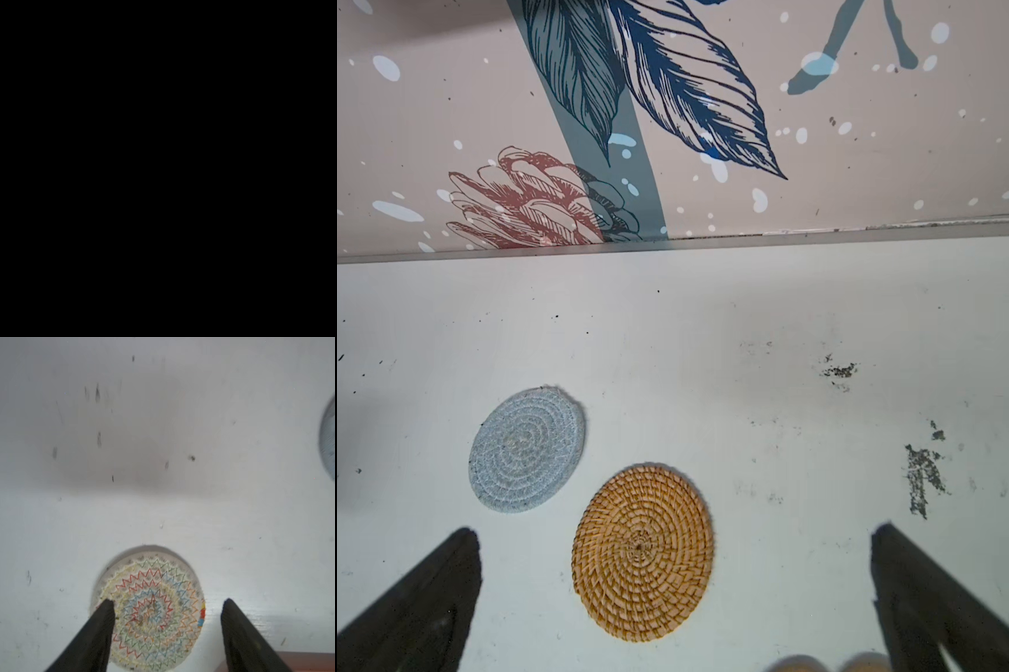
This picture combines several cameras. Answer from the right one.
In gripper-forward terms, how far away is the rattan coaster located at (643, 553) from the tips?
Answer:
Close to 0.126m.
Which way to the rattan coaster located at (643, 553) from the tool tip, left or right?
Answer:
Easy: left.
